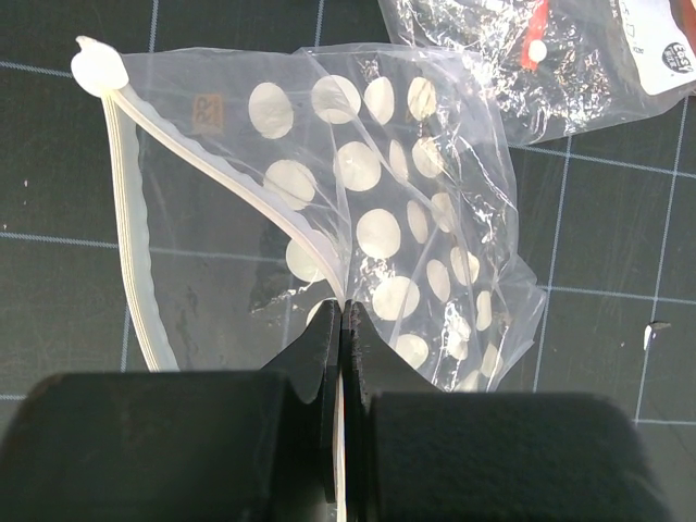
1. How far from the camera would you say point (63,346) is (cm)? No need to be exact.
28 centimetres
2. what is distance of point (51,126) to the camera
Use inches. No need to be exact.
11 inches
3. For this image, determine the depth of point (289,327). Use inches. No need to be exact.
12 inches
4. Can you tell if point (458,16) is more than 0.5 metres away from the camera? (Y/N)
N
